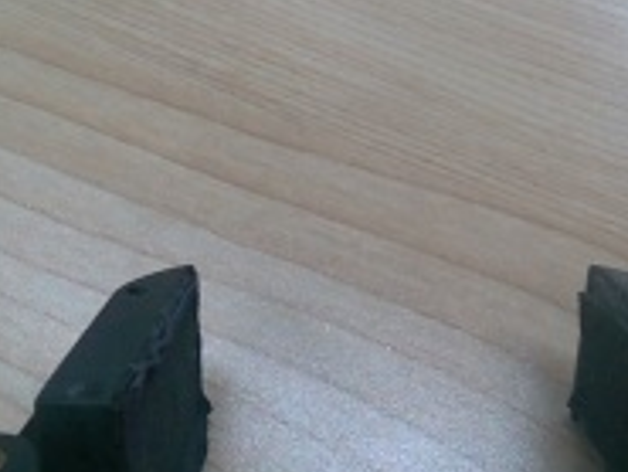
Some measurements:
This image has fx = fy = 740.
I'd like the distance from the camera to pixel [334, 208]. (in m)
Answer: 0.127
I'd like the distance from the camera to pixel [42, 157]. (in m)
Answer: 0.135
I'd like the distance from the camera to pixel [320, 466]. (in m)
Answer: 0.102
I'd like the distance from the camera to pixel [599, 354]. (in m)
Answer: 0.086
